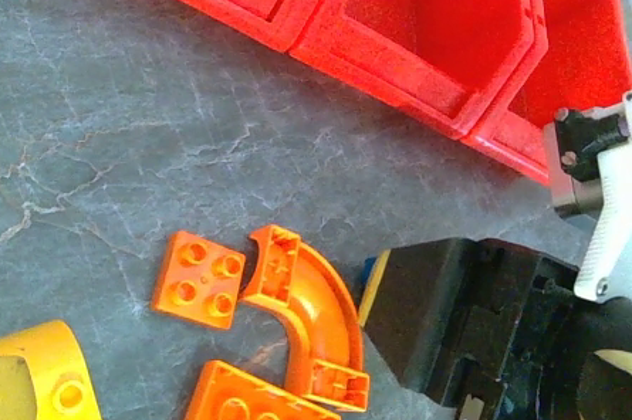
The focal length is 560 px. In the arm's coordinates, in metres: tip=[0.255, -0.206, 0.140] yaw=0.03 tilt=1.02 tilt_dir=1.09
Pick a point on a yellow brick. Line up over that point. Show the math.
Yellow brick: pixel (61, 416)
Where the gripper would land: (90, 392)
Gap right in the image ≈ -0.007 m
Gap up in the image ≈ -0.007 m
Image right, in the arm's axes = (cos(yaw), sin(yaw)) = (cos(0.03), sin(0.03)) = (1.000, 0.030)
Image up, in the arm's axes = (-sin(yaw), cos(yaw)) = (-0.030, 1.000)
Move = gap right × image right + gap up × image up = -0.007 × (1.000, 0.030) + (-0.007) × (-0.030, 1.000) = (-0.007, -0.007) m
New position = tip + move = (0.255, -0.206) + (-0.007, -0.007) = (0.248, -0.213) m
Distance to move = √((-0.007)² + (-0.007)²) = 0.010 m
Already lined up (within 0.02 m)? 0.010 < 0.02, so yes
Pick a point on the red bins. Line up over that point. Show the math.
Red bins: pixel (416, 77)
Where the gripper would land: (90, 392)
Gap right in the image ≈ 0.140 m
Gap up in the image ≈ 0.153 m
Image right, in the arm's axes = (cos(yaw), sin(yaw)) = (cos(0.03), sin(0.03)) = (1.000, 0.030)
Image up, in the arm's axes = (-sin(yaw), cos(yaw)) = (-0.030, 1.000)
Move = gap right × image right + gap up × image up = 0.140 × (1.000, 0.030) + 0.153 × (-0.030, 1.000) = (0.135, 0.157) m
New position = tip + move = (0.255, -0.206) + (0.135, 0.157) = (0.390, -0.049) m
Distance to move = √(0.135² + 0.157²) = 0.207 m
Already lined up (within 0.02 m)? 0.207 ≥ 0.02, so no
